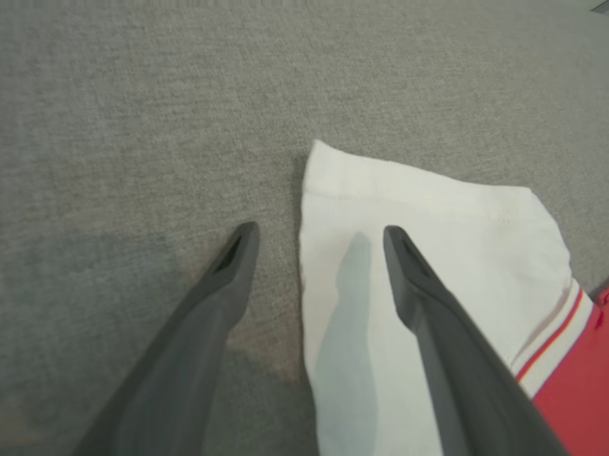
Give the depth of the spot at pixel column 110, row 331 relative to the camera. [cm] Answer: approximately 7.8 cm
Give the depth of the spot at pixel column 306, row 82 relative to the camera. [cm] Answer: approximately 11.6 cm
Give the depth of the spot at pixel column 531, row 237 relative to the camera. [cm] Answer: approximately 14.1 cm
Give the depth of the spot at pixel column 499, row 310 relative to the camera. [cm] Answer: approximately 12.8 cm
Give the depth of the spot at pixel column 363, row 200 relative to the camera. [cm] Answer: approximately 11.5 cm
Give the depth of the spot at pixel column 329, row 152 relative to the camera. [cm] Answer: approximately 11.0 cm
